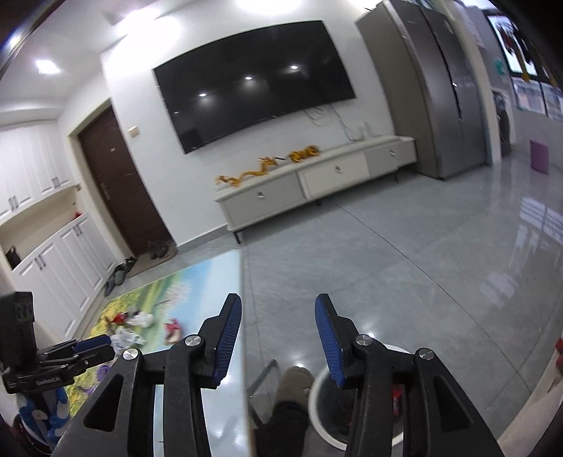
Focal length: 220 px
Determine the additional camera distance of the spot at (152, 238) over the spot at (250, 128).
~852 millimeters

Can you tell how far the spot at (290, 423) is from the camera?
~393 millimeters

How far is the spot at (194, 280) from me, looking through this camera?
~532 millimeters

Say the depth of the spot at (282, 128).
~1640 millimeters

